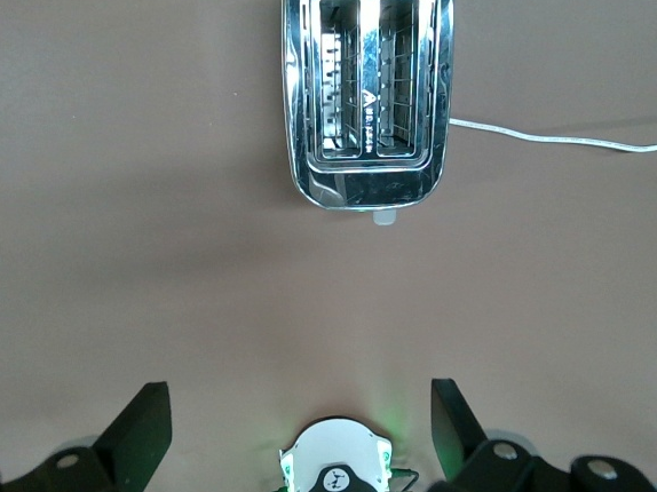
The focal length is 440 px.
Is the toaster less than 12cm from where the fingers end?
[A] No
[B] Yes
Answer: A
